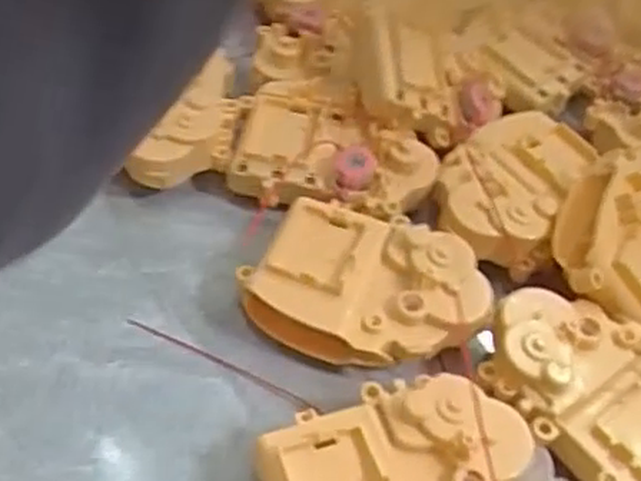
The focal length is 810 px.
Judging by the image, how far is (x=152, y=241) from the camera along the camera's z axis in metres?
0.389

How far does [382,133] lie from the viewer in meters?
0.397

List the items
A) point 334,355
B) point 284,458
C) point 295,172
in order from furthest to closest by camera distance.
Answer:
1. point 295,172
2. point 334,355
3. point 284,458

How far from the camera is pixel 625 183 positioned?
0.362m

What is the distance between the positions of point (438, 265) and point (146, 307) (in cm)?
13.0

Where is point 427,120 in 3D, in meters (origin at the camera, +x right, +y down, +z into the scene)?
(0.054, -0.061, 0.414)

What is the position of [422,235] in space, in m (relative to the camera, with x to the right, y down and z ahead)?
(0.045, -0.002, 0.358)

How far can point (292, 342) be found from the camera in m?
0.346

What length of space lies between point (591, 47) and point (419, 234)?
0.196 meters

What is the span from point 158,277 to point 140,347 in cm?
3.7

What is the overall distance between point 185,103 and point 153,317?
0.106m

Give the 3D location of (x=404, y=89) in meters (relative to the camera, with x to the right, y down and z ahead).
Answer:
(0.040, -0.072, 0.389)

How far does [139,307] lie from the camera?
0.361 meters

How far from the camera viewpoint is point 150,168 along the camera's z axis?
1.250 ft

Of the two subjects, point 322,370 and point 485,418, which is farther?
point 322,370

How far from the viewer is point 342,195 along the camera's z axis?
1.243 feet

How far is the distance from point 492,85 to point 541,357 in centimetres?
17.3

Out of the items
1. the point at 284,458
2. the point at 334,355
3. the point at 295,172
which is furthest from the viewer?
the point at 295,172

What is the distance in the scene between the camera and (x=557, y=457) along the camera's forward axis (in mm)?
319

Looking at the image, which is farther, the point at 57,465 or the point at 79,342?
the point at 79,342

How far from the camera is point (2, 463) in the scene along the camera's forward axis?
1.027 ft

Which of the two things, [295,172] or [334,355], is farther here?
[295,172]

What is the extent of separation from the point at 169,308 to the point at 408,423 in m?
0.123
